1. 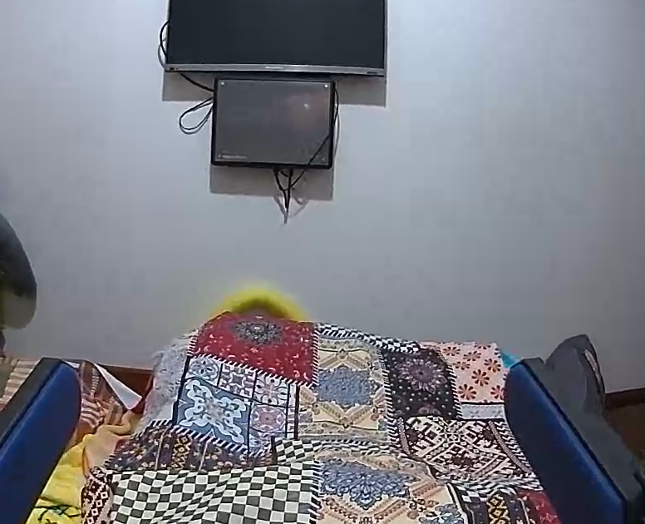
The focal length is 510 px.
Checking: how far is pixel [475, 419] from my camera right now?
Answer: ~0.93 m
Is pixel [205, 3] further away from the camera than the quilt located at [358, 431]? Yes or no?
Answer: yes
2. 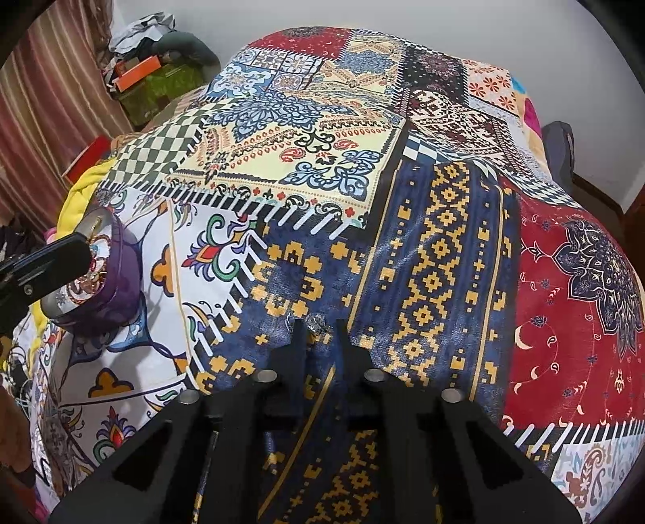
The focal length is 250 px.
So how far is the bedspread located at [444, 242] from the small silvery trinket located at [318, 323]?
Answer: ~0.08 m
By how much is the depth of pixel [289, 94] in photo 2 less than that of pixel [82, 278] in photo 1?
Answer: 1.50 m
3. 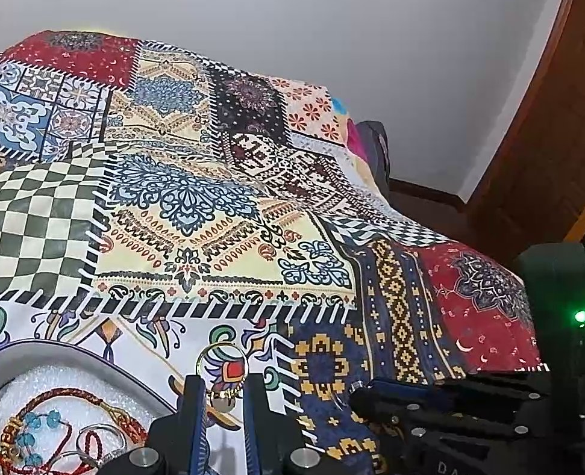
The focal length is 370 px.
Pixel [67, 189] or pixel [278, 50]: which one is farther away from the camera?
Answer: pixel [278, 50]
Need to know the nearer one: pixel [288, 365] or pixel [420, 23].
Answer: pixel [288, 365]
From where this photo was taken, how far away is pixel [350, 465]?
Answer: ~0.17 m
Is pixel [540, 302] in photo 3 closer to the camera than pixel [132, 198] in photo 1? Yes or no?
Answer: yes
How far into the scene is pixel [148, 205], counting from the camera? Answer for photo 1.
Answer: ~1.71 m
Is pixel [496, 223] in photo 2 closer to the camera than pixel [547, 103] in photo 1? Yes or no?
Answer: yes
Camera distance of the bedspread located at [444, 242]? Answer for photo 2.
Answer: ~0.12 m
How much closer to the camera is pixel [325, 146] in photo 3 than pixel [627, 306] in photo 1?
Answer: 1.18 m
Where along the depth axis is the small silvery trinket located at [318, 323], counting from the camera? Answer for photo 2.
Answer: ~0.13 m
